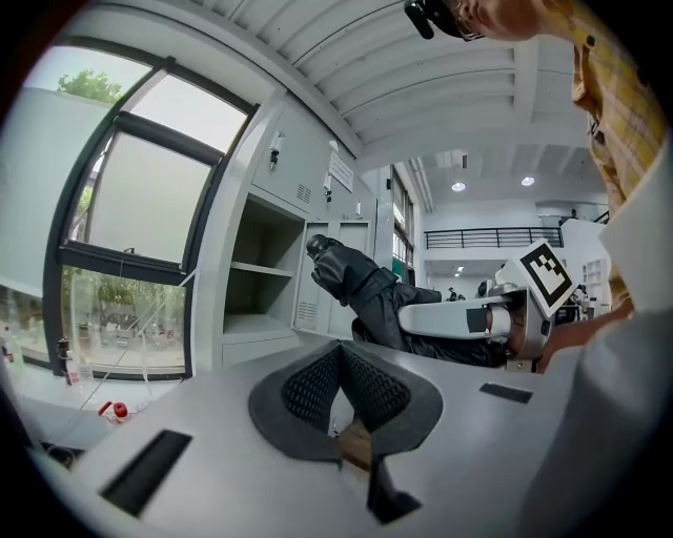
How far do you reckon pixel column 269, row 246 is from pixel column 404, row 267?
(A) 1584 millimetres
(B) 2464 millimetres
(B)

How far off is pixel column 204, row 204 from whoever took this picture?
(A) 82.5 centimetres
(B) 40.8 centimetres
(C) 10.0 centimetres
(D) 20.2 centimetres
(A)

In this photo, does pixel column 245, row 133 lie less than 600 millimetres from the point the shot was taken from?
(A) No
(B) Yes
(A)

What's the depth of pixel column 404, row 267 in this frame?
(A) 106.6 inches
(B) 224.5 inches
(A)

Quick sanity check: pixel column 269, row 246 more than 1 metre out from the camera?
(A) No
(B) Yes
(A)

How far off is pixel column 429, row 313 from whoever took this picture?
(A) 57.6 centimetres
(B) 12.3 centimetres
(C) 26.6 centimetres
(B)

